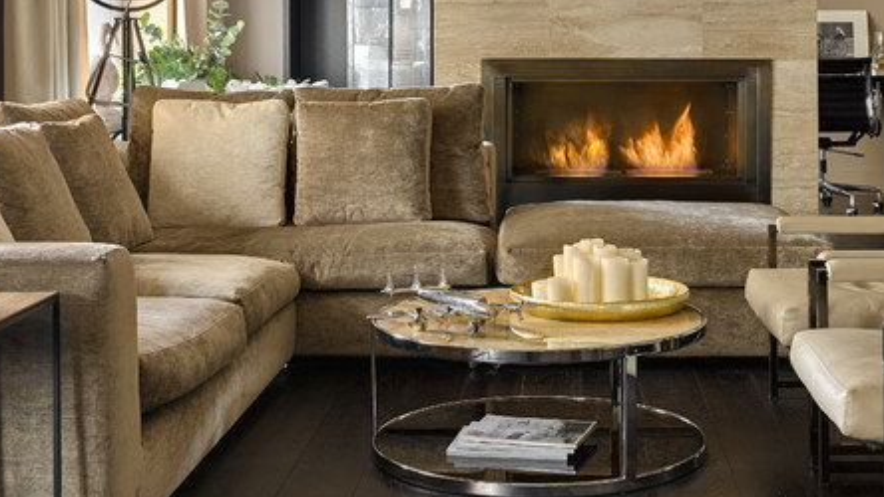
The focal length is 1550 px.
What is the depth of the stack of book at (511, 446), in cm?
359.2
